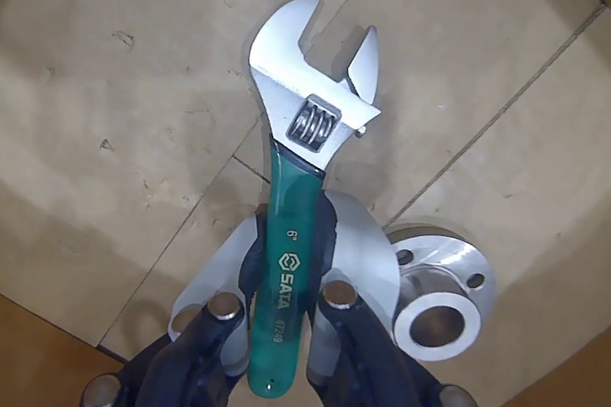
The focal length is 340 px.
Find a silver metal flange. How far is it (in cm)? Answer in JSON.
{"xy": [448, 286], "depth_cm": 11.1}
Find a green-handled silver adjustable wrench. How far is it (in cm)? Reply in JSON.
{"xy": [314, 113], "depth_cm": 9.9}
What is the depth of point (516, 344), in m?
0.138
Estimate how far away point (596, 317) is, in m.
0.131
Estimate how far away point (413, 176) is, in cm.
11.3
